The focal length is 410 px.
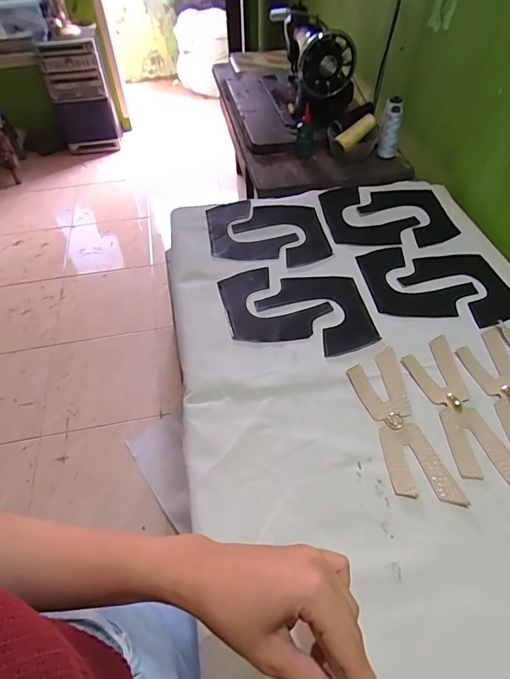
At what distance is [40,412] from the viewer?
1.40 metres

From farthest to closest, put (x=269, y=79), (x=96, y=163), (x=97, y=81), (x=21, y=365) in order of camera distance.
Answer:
(x=96, y=163) → (x=97, y=81) → (x=21, y=365) → (x=269, y=79)

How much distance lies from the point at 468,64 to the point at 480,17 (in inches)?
3.14

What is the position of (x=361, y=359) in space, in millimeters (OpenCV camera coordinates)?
(163, 31, 629)

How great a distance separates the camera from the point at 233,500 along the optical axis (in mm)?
503

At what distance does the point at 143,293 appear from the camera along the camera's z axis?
186.2 centimetres

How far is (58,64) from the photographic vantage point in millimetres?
2053

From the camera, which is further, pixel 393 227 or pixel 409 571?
pixel 393 227

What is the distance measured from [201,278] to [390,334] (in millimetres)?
348

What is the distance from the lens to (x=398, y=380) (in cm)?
60.5

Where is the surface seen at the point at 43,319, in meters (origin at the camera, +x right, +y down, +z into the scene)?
(-0.854, -0.080, 1.663)

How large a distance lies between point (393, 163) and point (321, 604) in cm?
100.6

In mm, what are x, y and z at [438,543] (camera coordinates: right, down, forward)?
(207, 230, 463)

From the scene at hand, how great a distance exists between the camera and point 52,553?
0.28 m

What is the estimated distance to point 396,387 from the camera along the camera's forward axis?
59.8 cm

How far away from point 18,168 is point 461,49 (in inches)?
89.29

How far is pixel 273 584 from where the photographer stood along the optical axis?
236 mm

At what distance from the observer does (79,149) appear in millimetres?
2433

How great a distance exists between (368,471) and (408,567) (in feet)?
0.36

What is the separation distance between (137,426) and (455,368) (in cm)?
104.8

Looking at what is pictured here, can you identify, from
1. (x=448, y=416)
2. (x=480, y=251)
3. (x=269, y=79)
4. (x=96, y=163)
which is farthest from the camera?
(x=96, y=163)

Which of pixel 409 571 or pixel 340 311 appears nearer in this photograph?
pixel 409 571

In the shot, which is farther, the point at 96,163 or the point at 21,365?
the point at 96,163
